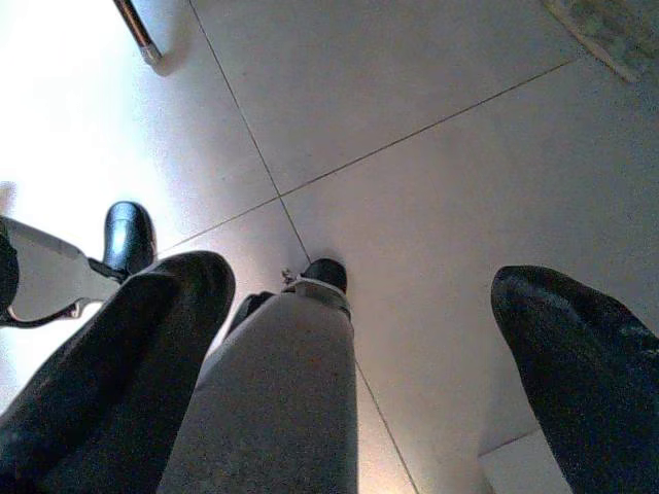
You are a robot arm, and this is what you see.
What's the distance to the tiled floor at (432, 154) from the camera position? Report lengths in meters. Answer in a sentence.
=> In camera coordinates, the tiled floor at (432, 154) has a depth of 0.591 m.
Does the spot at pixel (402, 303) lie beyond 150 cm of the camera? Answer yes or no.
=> No
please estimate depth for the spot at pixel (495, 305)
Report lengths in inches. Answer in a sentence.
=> Measured from the camera, the spot at pixel (495, 305) is 4.0 in away.
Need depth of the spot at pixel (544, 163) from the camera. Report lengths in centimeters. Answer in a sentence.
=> Measured from the camera, the spot at pixel (544, 163) is 58.9 cm away.
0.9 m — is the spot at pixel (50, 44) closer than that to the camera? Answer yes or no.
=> Yes
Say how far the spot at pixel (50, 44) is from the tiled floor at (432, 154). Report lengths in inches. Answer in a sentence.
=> The spot at pixel (50, 44) and the tiled floor at (432, 154) sit about 22.5 in from each other.
